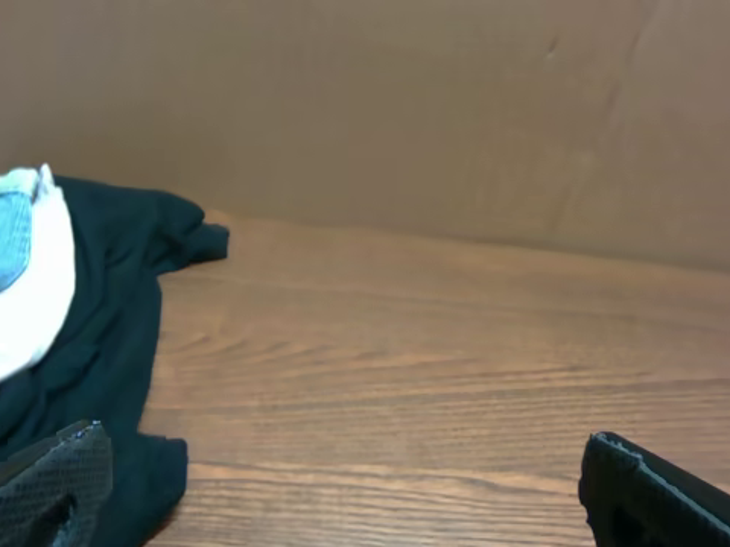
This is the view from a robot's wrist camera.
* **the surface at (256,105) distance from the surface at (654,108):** 473 millimeters
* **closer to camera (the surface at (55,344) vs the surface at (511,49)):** the surface at (55,344)
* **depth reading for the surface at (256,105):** 535 millimeters
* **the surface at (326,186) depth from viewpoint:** 598 millimeters
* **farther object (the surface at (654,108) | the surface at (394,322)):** the surface at (654,108)
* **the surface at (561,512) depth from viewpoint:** 309 millimeters
